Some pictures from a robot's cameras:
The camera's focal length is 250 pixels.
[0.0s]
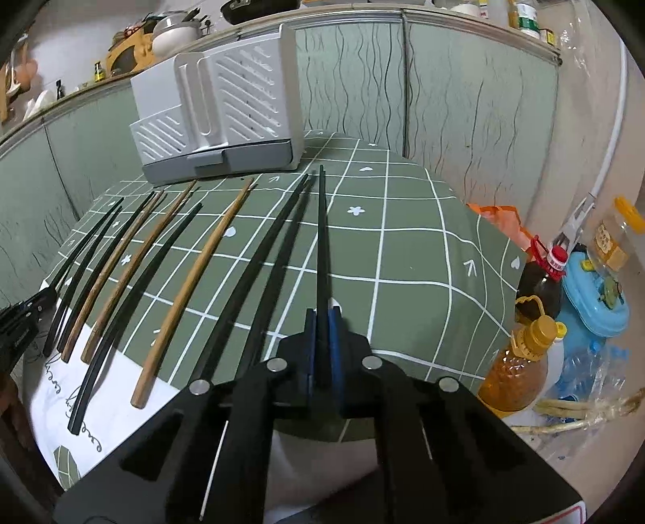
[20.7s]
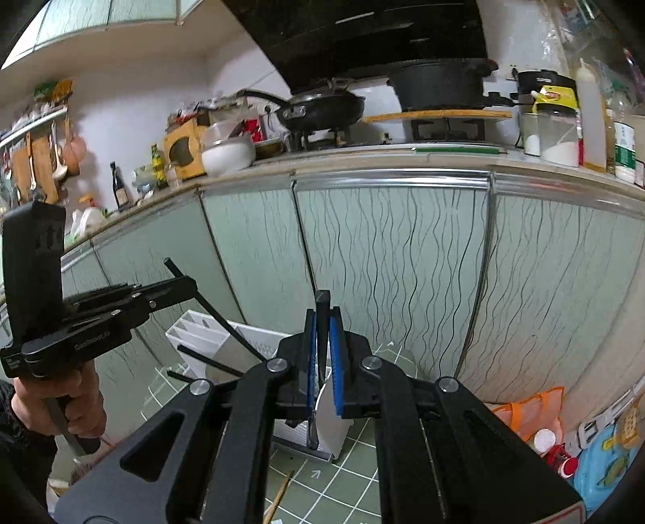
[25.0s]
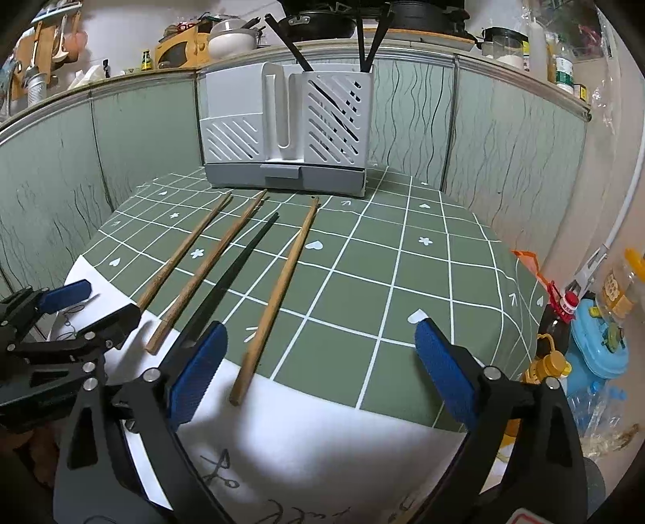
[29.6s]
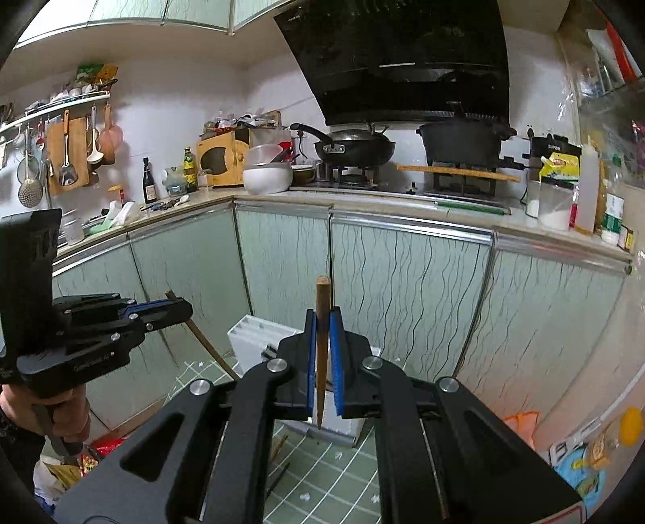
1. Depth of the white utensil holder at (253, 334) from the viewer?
37.6 cm from the camera.
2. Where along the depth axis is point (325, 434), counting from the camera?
Around 34.1 cm.
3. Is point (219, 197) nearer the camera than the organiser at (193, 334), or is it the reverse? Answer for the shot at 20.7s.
The organiser at (193, 334) is closer to the camera.
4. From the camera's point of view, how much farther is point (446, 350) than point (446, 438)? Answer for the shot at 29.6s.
56.7 cm more distance.
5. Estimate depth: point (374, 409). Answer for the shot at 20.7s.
Somewhere near 6.6 cm.
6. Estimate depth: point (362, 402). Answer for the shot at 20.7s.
The camera is 6.7 cm from point (362, 402).
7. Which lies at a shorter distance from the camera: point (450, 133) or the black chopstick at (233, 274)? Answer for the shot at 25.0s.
That's the black chopstick at (233, 274).
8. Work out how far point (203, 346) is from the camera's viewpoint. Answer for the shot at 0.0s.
Looks like 12.1 cm.
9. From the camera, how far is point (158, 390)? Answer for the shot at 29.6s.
Point (158, 390) sits about 74.0 cm away.
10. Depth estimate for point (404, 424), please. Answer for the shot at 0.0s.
Its depth is about 5.3 cm.
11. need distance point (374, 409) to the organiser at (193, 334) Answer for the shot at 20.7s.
Somewhere around 28.2 cm.
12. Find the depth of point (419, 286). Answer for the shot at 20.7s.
53.3 cm from the camera.
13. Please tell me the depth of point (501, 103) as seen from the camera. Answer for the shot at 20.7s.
It's 40.4 cm away.
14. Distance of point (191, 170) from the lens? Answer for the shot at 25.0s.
Around 42.6 cm.
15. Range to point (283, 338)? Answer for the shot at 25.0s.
The depth is 14.4 cm.
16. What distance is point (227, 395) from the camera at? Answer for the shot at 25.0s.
Its depth is about 11.1 cm.
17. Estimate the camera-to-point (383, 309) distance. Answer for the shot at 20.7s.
Somewhere near 62.4 cm.
